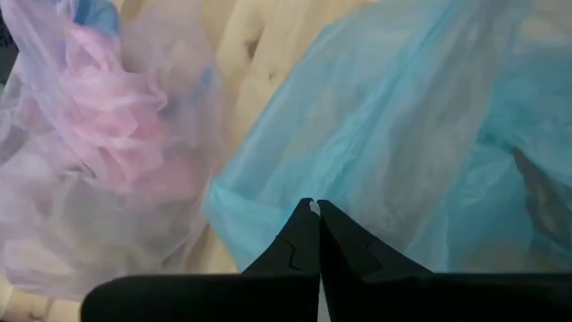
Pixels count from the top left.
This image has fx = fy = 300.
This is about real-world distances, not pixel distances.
Determine the distance from pixel column 421, row 286 to pixel column 402, row 257.
Answer:
1.1 inches
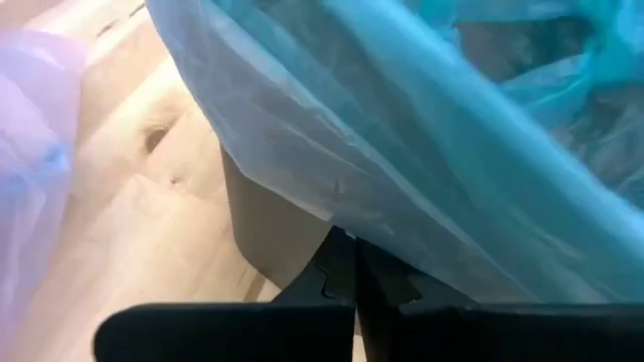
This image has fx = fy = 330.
Determine the distance from pixel column 145, row 226 to pixel column 352, row 244.
Answer:
8.4 inches
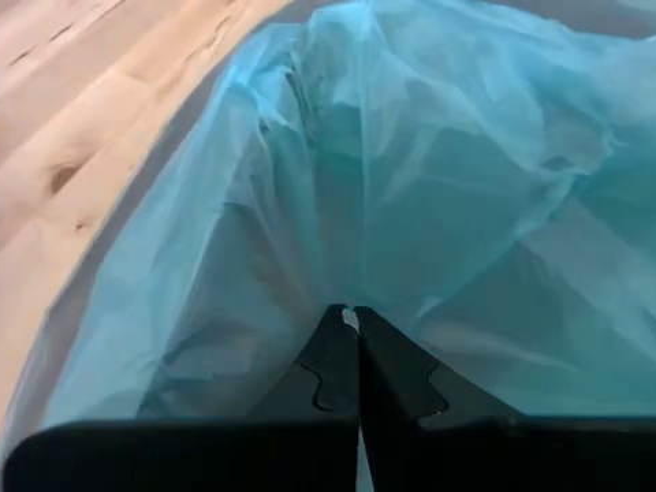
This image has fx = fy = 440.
Determine the distance from pixel column 96, row 205 to pixel column 381, row 383.
Answer:
11.6 inches
